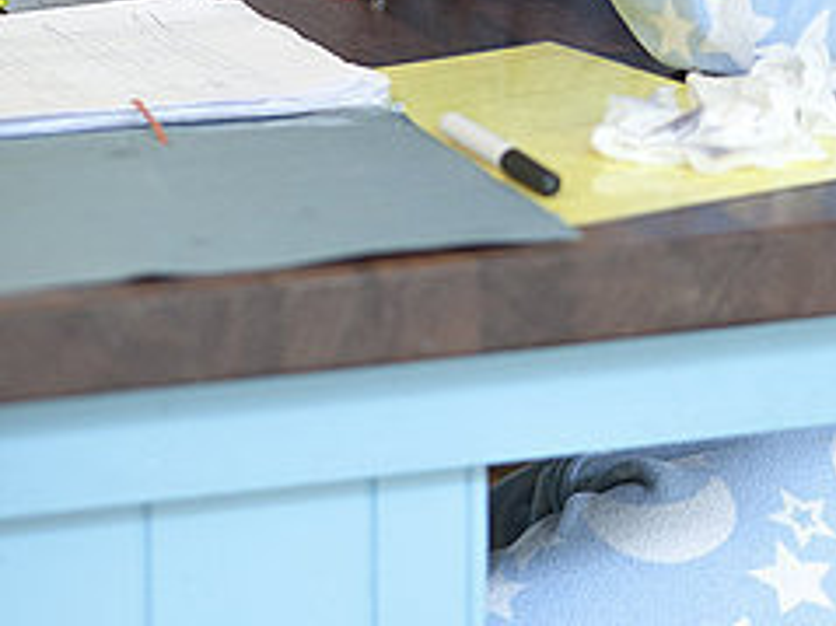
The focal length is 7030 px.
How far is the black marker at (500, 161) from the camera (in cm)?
377.0
